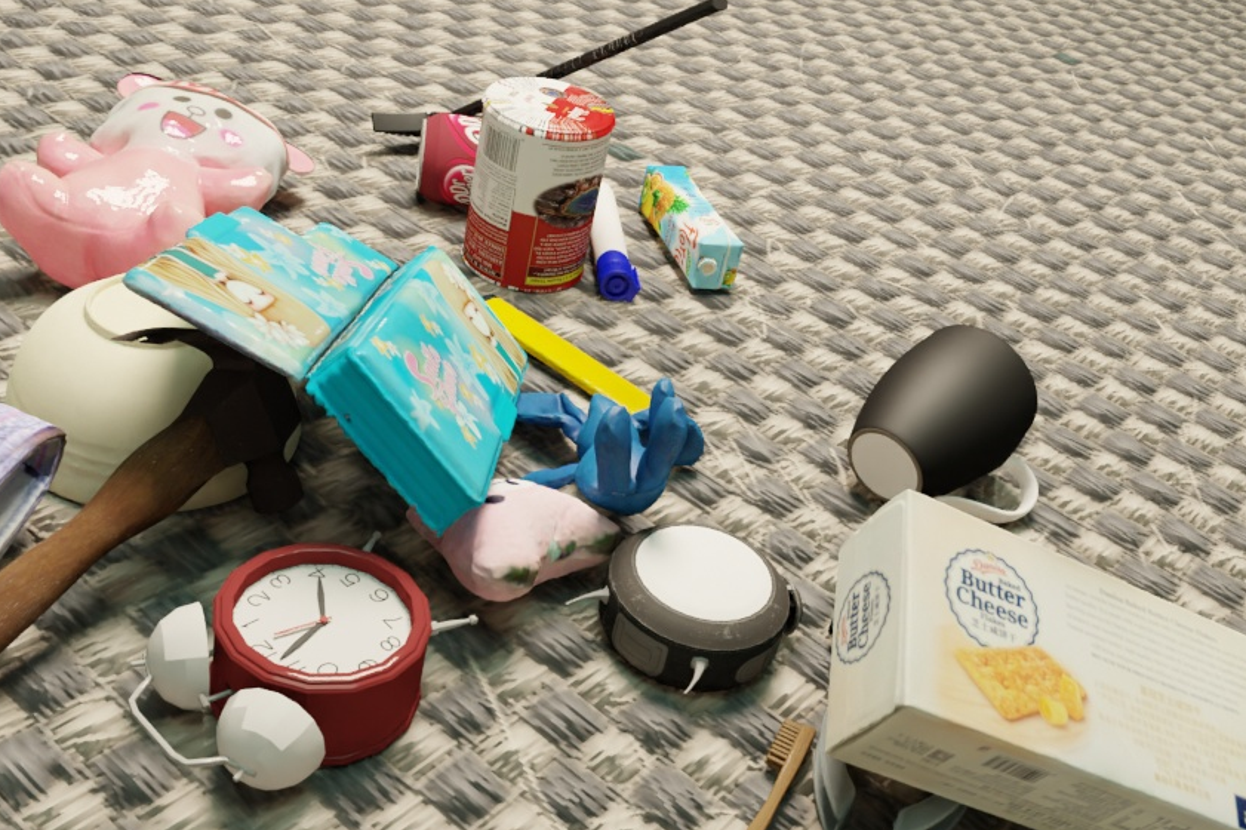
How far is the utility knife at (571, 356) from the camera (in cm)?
83.5
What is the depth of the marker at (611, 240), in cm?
96.9
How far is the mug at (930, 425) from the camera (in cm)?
79.9
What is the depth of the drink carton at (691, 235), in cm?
98.8
